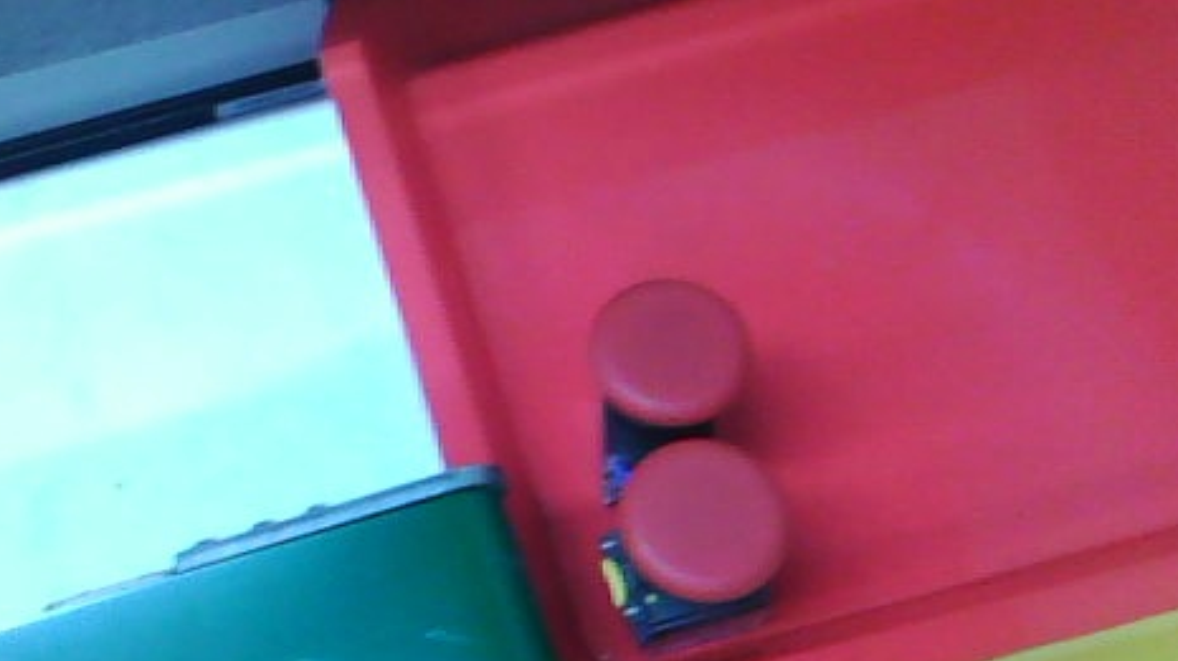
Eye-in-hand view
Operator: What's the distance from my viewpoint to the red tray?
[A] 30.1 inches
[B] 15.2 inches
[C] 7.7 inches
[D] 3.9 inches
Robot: [B] 15.2 inches
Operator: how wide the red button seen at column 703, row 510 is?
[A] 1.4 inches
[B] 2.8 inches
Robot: [A] 1.4 inches
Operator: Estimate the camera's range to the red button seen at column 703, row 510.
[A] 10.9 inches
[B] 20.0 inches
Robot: [A] 10.9 inches
